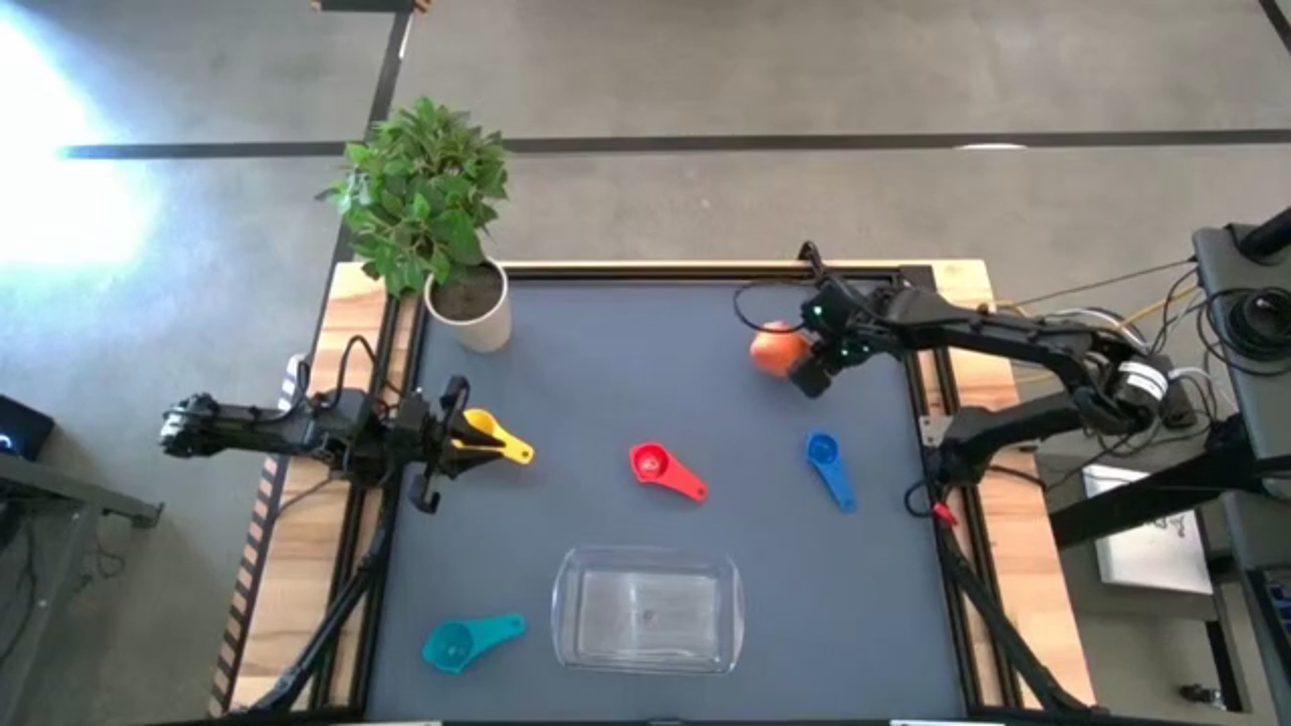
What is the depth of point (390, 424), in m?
0.850
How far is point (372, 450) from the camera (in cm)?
84.8
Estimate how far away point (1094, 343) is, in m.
0.676
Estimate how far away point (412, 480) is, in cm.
80.0
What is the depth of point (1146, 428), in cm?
66.6
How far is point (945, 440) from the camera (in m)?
0.918
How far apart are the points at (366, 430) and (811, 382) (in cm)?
61.2
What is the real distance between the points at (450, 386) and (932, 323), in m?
0.623
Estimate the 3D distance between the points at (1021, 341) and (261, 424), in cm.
95.5
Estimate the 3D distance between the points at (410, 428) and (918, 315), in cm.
63.5
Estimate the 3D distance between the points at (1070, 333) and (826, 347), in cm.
33.2
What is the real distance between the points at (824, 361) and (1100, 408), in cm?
35.4
